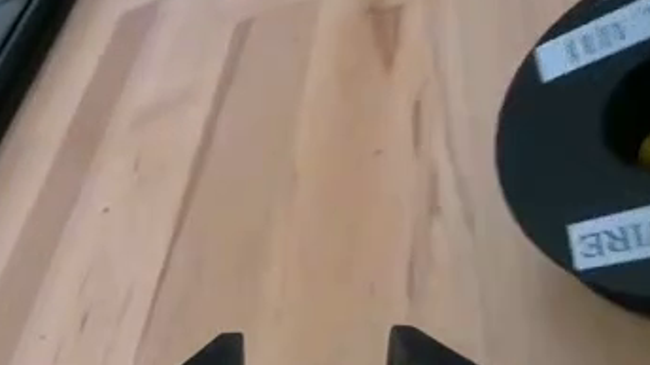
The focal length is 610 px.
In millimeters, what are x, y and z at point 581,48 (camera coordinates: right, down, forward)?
(54, -28, 140)

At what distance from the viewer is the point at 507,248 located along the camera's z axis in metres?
0.16

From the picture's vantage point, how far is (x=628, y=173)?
12.3 cm

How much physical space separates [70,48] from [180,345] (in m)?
0.23

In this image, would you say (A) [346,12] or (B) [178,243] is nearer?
(B) [178,243]

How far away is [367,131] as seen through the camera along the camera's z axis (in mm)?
206

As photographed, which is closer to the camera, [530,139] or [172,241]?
[530,139]

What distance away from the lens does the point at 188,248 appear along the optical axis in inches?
8.07

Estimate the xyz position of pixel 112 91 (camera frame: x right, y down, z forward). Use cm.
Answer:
(-10.4, -4.4, 29.6)

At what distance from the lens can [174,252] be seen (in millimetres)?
206

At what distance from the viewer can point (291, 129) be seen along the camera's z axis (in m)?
0.22

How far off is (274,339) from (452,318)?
0.161 feet

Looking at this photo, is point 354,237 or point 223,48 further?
point 223,48

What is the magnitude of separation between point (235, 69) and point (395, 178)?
0.11m

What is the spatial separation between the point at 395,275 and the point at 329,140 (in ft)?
0.20

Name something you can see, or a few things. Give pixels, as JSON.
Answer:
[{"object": "yellow-cord reel", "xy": [605, 188]}]

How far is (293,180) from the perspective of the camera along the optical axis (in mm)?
205

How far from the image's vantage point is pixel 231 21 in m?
0.29
